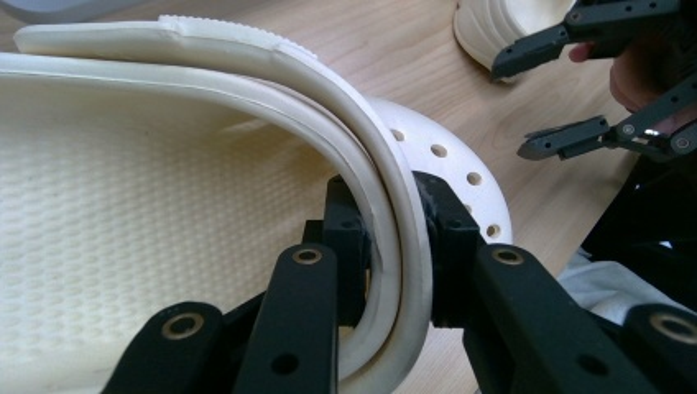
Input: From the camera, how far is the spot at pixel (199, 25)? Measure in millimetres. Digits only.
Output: 80
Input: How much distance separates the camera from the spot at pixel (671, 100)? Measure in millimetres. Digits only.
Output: 171
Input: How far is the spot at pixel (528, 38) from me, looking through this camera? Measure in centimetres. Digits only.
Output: 19.7
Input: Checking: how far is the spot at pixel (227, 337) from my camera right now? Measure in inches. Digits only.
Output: 2.5
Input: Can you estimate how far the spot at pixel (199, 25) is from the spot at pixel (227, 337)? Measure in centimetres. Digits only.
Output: 6.7
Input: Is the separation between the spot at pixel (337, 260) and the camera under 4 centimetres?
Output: No
